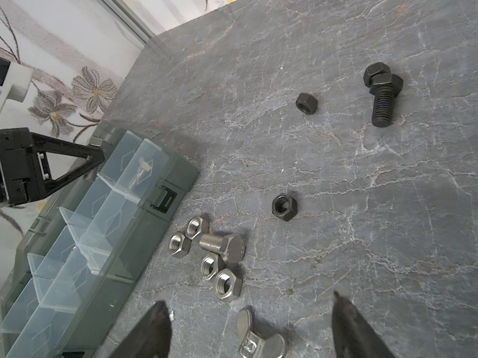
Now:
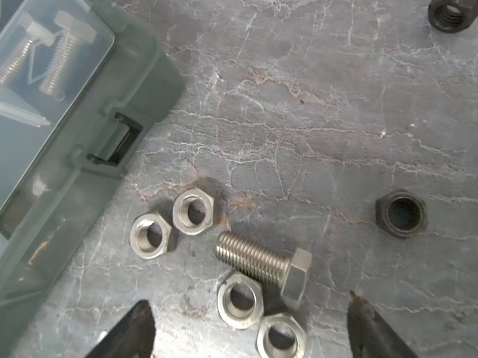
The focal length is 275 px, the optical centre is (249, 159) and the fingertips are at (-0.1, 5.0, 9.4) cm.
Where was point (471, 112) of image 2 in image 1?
[323, 148]
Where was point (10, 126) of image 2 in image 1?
[128, 203]
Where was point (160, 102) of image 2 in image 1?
[185, 180]
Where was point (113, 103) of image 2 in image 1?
[160, 181]
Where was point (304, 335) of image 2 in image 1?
[235, 279]
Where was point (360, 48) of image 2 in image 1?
[274, 133]
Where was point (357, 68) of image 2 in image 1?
[272, 143]
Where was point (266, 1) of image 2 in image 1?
[235, 125]
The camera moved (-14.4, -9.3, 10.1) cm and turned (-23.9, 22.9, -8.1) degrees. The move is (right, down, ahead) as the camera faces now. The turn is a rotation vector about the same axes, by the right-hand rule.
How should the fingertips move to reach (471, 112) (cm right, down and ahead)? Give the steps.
Match in image 1: (323, 148)
Lens distortion: small
With the camera's turn undone = (323, 148) rotated by (23.9, -22.9, 8.1) degrees = (221, 28)
Parallax in x = 221 − 471 = -250 px
Pixels from centre = 221 − 249 = -28 px
Depth = (focal length × move right − pixels from centre × move ahead) / parallax = (275 × (-14.4) − (-28) × 10.1) / (-250) = (-3960 − (-282.8)) / (-250) = -3677.2 / (-250) = 14.7 cm
Right of the camera ≈ 11.9 cm
Down from the camera ≈ -2.3 cm
Offset = (right, down, depth) − fingertips = (11.9, -2.3, 14.7) − (-0.1, 5.0, 9.4) = (12.0, -7.3, 5.3) cm
Between the fingers? no
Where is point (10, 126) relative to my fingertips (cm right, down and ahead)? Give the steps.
Match in image 1: (128, 203)
Lens distortion: small, but non-square pixels can throw off triangulation
Depth ≈ 15.8 cm
Right of the camera = (x − centre x) × depth / focal length = (10 − 249) × 15.8 / 275 = -13.7 cm
Down from the camera = (y − centre y) × depth / focal length = (126 − 159) × 15.8 / 275 = -1.9 cm
Offset = (right, down, depth) − fingertips = (-13.7, -1.9, 15.8) − (-0.1, 5.0, 9.4) = (-13.6, -6.9, 6.4) cm
Between the fingers? no
